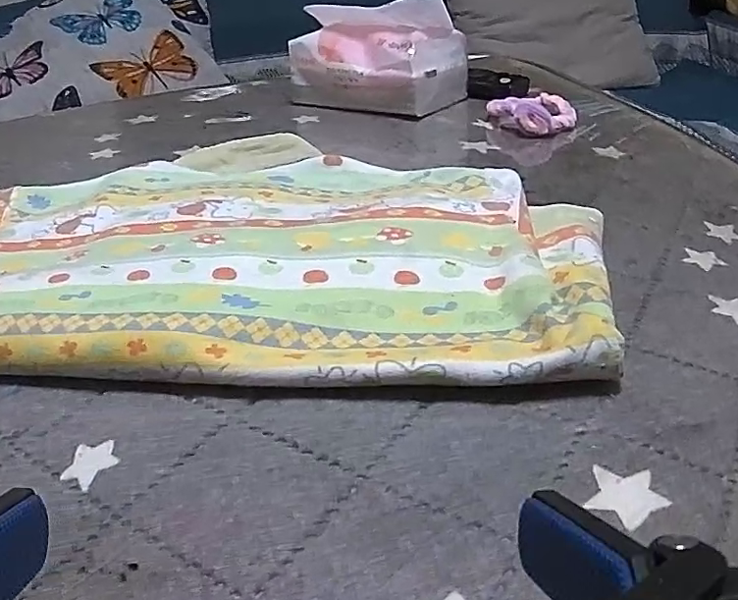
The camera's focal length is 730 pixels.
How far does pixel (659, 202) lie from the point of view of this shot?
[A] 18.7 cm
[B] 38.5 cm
B
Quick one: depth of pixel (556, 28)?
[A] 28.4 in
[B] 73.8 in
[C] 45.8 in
B
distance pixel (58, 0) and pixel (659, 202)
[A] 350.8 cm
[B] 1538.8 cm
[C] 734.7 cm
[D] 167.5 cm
D
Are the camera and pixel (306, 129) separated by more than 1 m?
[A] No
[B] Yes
A
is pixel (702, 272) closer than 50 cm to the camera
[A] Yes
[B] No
A
